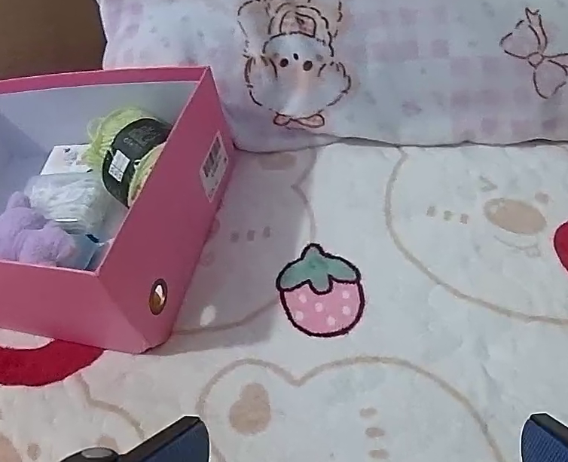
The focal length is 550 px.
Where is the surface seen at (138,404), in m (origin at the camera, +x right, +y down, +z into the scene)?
(-0.103, 0.117, 0.369)

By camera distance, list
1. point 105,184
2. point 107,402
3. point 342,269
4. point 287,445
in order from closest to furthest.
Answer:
point 287,445 < point 107,402 < point 342,269 < point 105,184

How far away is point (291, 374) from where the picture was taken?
1.201 feet

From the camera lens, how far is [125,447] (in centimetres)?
35.0

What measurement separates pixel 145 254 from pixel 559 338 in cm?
28.4

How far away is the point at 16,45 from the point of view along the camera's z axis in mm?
586

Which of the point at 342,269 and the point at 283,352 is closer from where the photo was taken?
the point at 283,352

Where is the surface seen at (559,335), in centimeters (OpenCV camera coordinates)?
(18.5, 6.8, 34.2)

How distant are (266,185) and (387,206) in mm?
107

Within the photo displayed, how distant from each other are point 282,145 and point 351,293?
6.65 inches

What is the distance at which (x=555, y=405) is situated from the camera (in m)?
0.311

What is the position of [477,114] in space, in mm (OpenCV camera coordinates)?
(161, -102, 451)

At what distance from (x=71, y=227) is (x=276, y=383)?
23.2 centimetres

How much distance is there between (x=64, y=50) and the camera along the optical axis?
1.930 feet

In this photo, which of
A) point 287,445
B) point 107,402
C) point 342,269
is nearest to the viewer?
point 287,445

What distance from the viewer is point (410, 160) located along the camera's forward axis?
469 millimetres

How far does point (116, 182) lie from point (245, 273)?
0.431 feet

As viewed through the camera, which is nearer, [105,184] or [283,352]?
[283,352]

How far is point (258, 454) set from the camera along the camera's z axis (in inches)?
13.04

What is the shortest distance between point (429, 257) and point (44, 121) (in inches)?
15.54

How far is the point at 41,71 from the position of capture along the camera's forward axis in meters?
0.606

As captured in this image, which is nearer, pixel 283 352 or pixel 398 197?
pixel 283 352

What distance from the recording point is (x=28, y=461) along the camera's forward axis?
0.353 m
